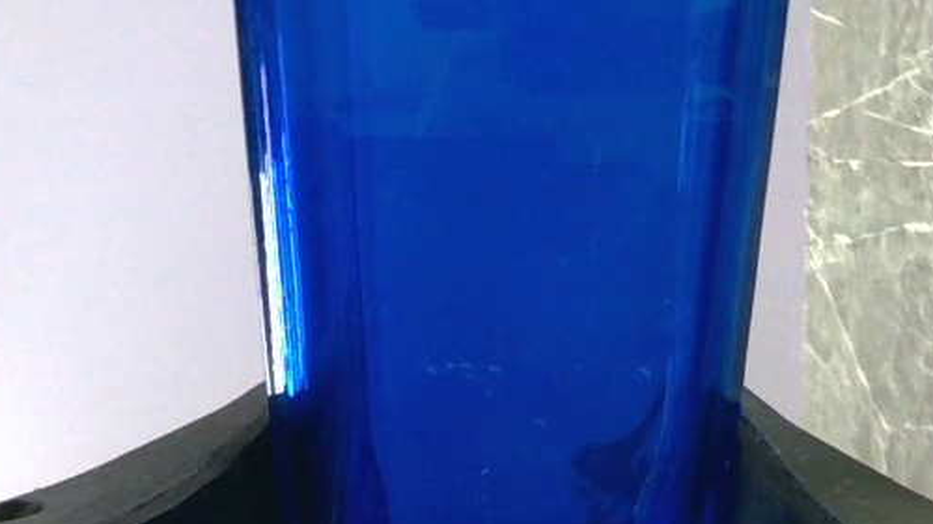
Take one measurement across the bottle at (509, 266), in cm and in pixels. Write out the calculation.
Real size: about 6.4 cm
Edge pixels: (262, 266), (751, 266)
Size in the image = 751 - 262 = 489 px
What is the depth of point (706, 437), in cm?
11.2
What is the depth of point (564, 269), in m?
0.104
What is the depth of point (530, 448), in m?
0.097
